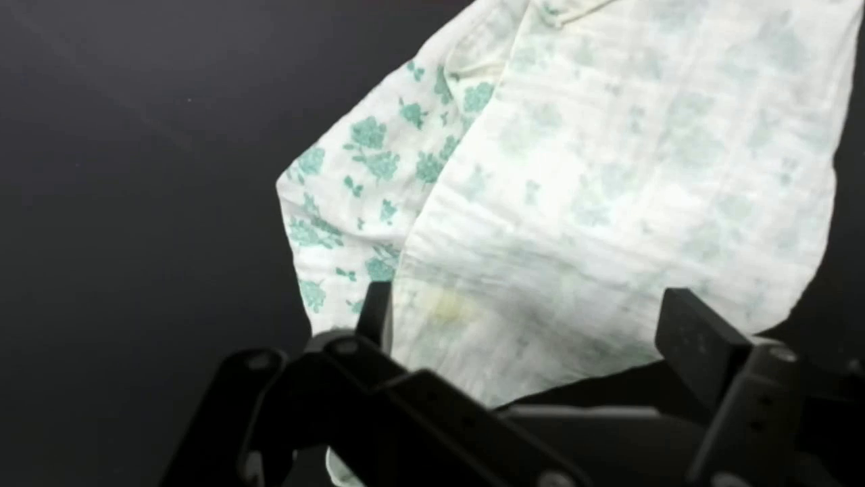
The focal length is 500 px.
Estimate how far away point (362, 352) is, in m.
0.113
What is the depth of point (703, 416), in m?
0.224
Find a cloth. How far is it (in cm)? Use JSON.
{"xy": [578, 166], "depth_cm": 18.1}
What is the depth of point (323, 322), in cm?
23.4
